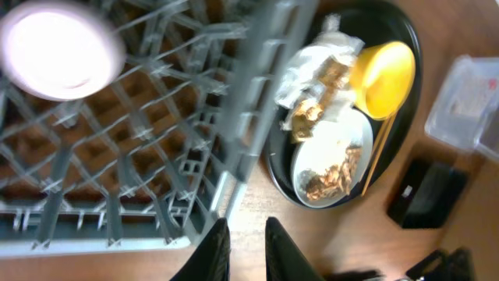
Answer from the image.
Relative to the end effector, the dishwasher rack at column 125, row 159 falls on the left.
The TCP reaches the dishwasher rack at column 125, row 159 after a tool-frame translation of 5.4 in to the left, 2.7 in down and 6.7 in forward.
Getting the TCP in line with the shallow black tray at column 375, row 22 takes 7.9 in to the right and 2.6 in up.
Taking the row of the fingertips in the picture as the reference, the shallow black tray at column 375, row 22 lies above it.
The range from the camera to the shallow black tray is 15.8 in.
